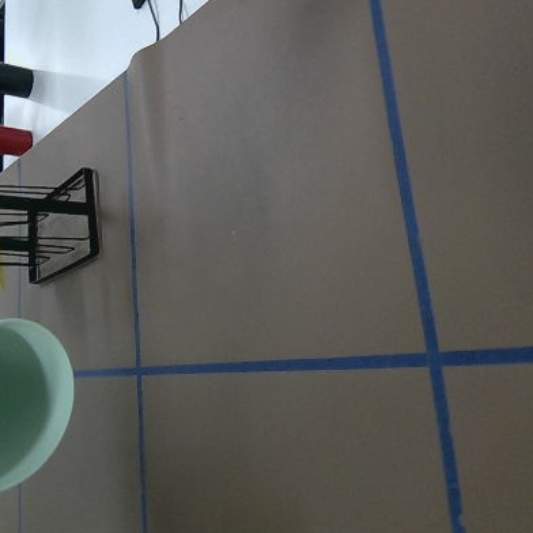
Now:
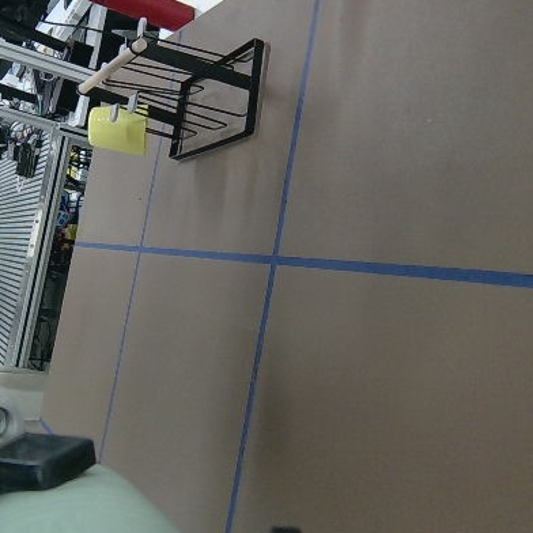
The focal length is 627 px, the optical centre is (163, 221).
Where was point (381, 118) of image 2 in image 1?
[197, 233]
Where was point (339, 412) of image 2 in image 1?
[218, 508]
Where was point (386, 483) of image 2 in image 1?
out of view
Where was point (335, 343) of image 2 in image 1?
[202, 443]
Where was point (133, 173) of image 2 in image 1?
[0, 300]
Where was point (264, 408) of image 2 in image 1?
[157, 517]
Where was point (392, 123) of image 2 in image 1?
[206, 237]
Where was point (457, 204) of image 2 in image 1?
[267, 304]
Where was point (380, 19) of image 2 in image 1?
[179, 147]
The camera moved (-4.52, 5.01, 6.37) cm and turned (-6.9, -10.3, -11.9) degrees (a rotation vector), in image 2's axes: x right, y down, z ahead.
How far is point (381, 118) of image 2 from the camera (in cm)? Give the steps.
Same point in image 1: (197, 233)
Lens distortion: small
Corrected for the turn = (197, 233) rotated by (6.9, 10.3, 11.9) degrees = (317, 176)
Parallax in x = 317 - 381 = -64 px
Pixels from centre = 317 - 163 = 154 px
Depth = (focal length × move right - pixels from centre × move ahead) / parallax = (627 × (-4.52) - 154 × 6.37) / (-64) = (-2834.04 - 980.98) / (-64) = -3815.02 / (-64) = 59.6 cm
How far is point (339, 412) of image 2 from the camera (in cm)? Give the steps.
Same point in image 1: (218, 508)
Lens distortion: small
Corrected for the turn = (218, 508) rotated by (6.9, 10.3, 11.9) degrees = (276, 443)
Parallax in x = 276 - 339 = -63 px
Pixels from centre = 276 - 163 = 113 px
Depth = (focal length × move right - pixels from centre × move ahead) / parallax = (627 × (-4.52) - 113 × 6.37) / (-63) = (-2834.04 - 719.81) / (-63) = -3553.85 / (-63) = 56.4 cm
